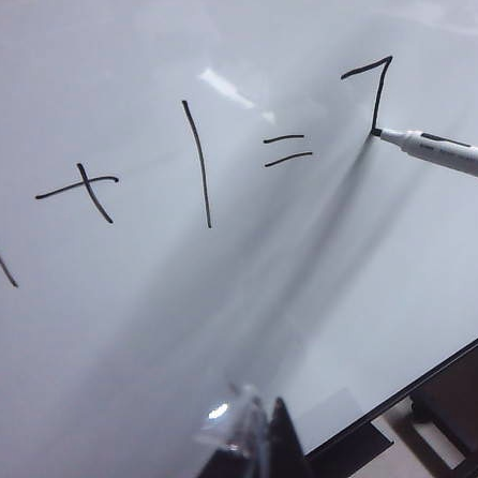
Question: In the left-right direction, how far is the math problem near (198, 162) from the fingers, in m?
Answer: left: 0.048 m

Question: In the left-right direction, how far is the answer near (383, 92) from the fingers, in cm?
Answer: right: 4.8 cm

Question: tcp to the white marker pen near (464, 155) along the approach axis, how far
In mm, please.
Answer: 186 mm

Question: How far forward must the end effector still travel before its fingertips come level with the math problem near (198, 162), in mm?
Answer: 160 mm

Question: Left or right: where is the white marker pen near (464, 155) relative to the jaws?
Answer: right

